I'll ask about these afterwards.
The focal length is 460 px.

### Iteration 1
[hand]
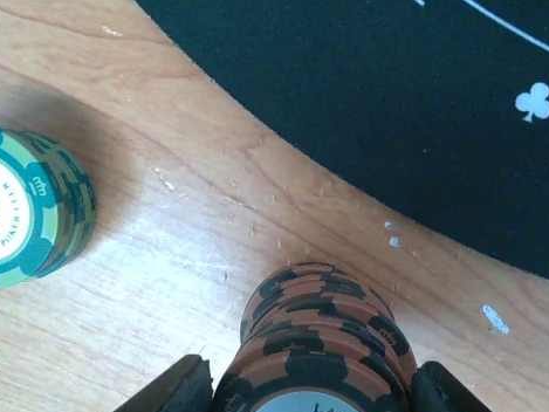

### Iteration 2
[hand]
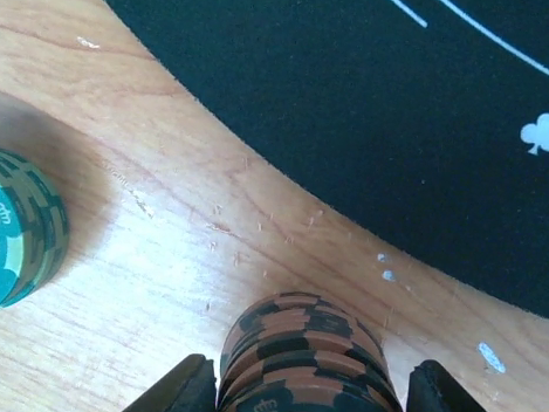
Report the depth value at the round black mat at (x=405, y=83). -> approx. 10.3 cm
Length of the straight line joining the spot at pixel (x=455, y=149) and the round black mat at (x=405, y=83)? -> approx. 1.9 cm
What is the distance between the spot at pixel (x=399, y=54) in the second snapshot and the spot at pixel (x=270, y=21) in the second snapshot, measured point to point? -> approx. 3.0 cm
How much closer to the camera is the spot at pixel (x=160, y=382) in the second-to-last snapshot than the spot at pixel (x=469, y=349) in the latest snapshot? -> 3.8 cm
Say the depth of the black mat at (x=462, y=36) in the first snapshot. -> approx. 10.8 cm
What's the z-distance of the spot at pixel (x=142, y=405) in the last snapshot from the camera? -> approx. 6.5 cm
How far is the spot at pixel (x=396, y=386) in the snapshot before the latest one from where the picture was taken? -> approx. 8.1 cm
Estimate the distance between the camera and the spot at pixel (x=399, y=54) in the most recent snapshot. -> approx. 10.3 cm
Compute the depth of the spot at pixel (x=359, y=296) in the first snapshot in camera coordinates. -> approx. 10.5 cm
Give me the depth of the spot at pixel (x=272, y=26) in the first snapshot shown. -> approx. 11.5 cm
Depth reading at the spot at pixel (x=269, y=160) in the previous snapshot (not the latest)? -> approx. 12.2 cm
